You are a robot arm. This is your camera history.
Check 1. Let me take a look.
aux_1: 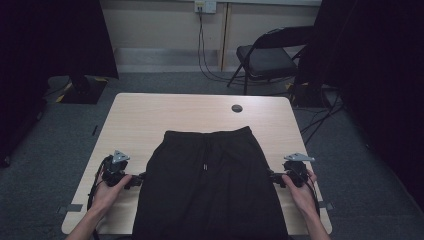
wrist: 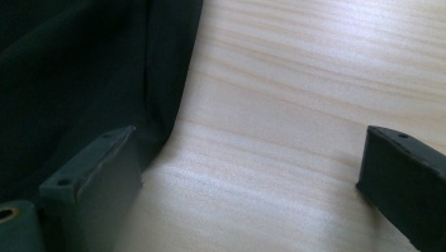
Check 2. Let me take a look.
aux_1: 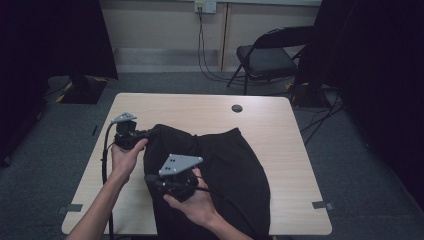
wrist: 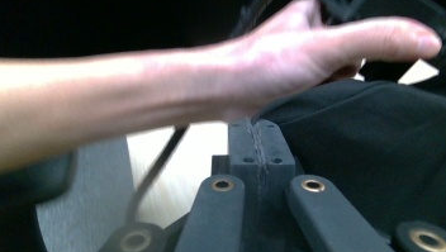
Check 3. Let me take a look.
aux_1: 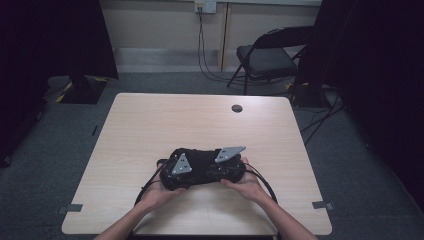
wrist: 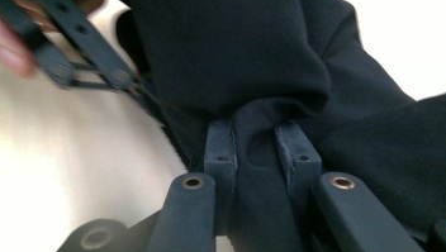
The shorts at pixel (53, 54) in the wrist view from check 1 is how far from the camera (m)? 0.122
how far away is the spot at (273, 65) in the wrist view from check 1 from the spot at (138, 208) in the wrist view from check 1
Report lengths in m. 0.085
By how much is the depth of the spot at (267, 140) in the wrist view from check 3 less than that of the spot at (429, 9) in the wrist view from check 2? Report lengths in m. 0.043
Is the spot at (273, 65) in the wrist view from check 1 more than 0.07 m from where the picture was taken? yes
